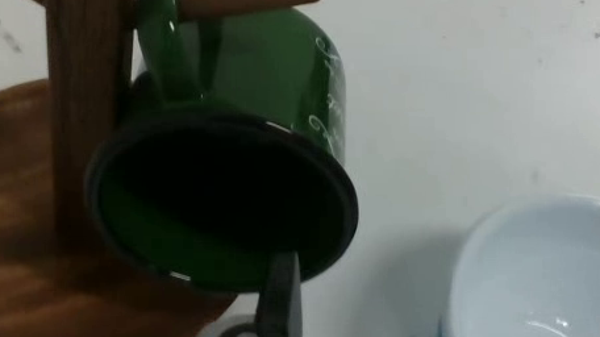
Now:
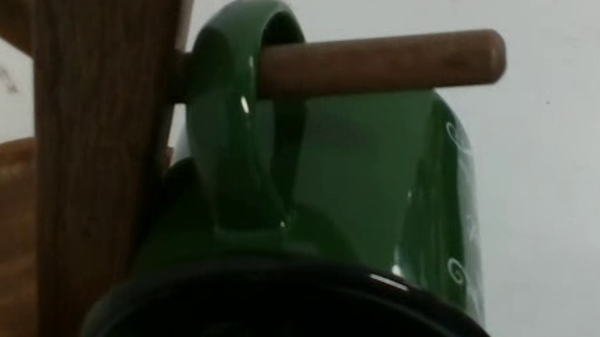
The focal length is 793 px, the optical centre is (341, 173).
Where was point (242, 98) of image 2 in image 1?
[170, 21]
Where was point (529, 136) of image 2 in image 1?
[427, 64]
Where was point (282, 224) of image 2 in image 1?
[201, 96]
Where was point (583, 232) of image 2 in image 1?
[469, 134]
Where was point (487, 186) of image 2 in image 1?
[392, 104]
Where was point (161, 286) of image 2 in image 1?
[132, 141]
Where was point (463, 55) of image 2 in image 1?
out of view
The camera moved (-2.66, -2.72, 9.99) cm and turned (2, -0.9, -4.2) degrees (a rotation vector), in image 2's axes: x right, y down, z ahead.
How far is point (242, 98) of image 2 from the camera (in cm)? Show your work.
Same point in image 1: (170, 21)
Lens distortion: small
With the camera's turn undone = (170, 21) rotated by (-2, 0.9, 4.2) degrees = (194, 38)
Disparity in y = 38 − 98 = -60 px
Pixels from centre = 38 − 173 = -135 px
Depth = (focal length × move down − pixels from centre × move ahead) / disparity = (793 × (-2.72) − (-135) × 9.99) / (-60) = (-2156.96 − (-1348.65)) / (-60) = -808.31 / (-60) = 13.5 cm
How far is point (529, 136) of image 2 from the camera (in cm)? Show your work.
Same point in image 1: (427, 64)
Lens distortion: small
With the camera's turn undone = (427, 64) rotated by (-2, 0.9, 4.2) degrees = (446, 99)
Disparity in x = 446 − 529 = -83 px
Pixels from centre = 446 − 341 = 105 px
Depth = (focal length × move right − pixels from centre × move ahead) / disparity = (793 × (-2.66) − 105 × 9.99) / (-83) = (-2109.38 − 1048.95) / (-83) = -3158.33 / (-83) = 38.1 cm
